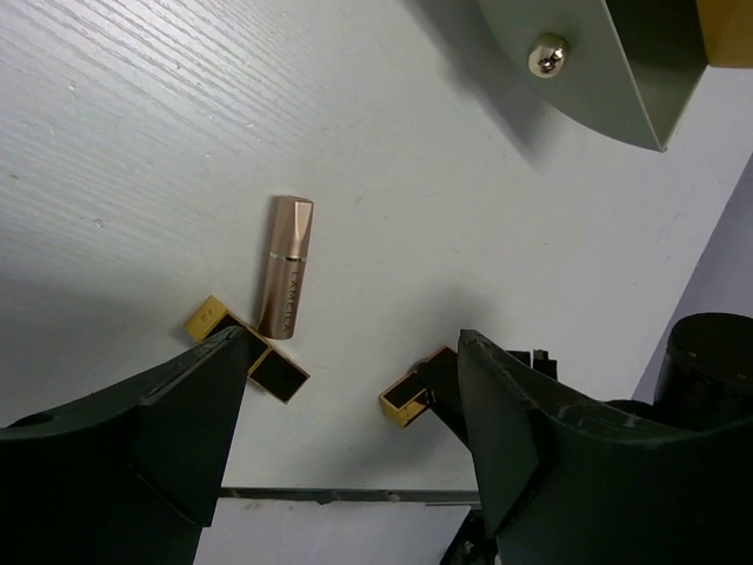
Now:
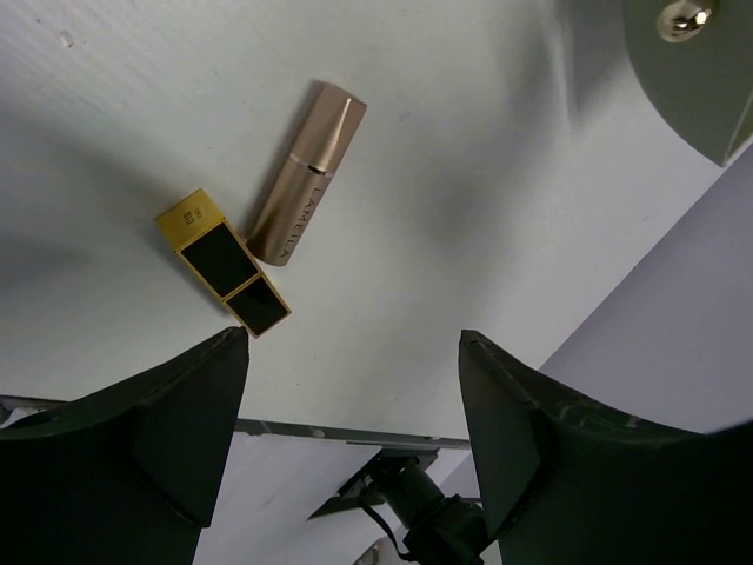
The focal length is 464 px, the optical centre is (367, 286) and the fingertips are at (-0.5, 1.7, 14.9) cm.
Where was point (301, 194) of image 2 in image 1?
[286, 280]
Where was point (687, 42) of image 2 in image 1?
[561, 73]
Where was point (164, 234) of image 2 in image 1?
[190, 334]
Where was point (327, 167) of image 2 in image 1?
[299, 254]
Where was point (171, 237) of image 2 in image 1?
[195, 334]
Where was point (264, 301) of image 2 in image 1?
[283, 372]
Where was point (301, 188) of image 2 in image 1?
[285, 275]
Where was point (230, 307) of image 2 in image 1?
[254, 380]
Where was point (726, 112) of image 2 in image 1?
[629, 110]
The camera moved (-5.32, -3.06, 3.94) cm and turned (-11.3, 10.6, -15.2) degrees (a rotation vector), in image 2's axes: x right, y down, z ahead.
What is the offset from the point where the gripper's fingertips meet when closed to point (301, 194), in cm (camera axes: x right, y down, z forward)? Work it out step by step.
Match in image 1: (286, 280)
Lens distortion: small
Without the rotation = (286, 280) rotated by (11.3, -10.6, 15.2) degrees = (208, 150)
Disparity in x = 208 − 301 = -93 px
Pixels from centre = 208 − 367 = -159 px
Depth = (focal length × move right − pixels from centre × move ahead) / disparity = (464 × (-5.32) − (-159) × 3.94) / (-93) = (-2468.48 − (-626.46)) / (-93) = -1842.02 / (-93) = 19.8 cm
Right of the camera = (x − centre x) × depth / focal length = (301 − 367) × 19.8 / 464 = -2.8 cm
Down from the camera = (y − centre y) × depth / focal length = (194 − 286) × 19.8 / 464 = -3.9 cm
Offset = (right, down, depth) − fingertips = (-2.8, -3.9, 19.8) − (-0.5, 1.7, 14.9) = (-2.3, -5.6, 4.9) cm
Would closing now pinch that exact spot? no
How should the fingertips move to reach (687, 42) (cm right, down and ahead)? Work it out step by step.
Match in image 1: (561, 73)
Lens distortion: small
Without the rotation = (561, 73) rotated by (11.3, -10.6, 15.2) degrees = (543, 24)
Disparity in x = 543 − 687 = -144 px
Pixels from centre = 543 − 367 = 176 px
Depth = (focal length × move right − pixels from centre × move ahead) / disparity = (464 × (-5.32) − 176 × 3.94) / (-144) = (-2468.48 − 693.44) / (-144) = -3161.92 / (-144) = 22.0 cm
Right of the camera ≈ 15.4 cm
Down from the camera ≈ -11.8 cm
Offset = (right, down, depth) − fingertips = (15.4, -11.8, 22.0) − (-0.5, 1.7, 14.9) = (15.9, -13.5, 7.1) cm
Would closing now pinch that exact spot? no
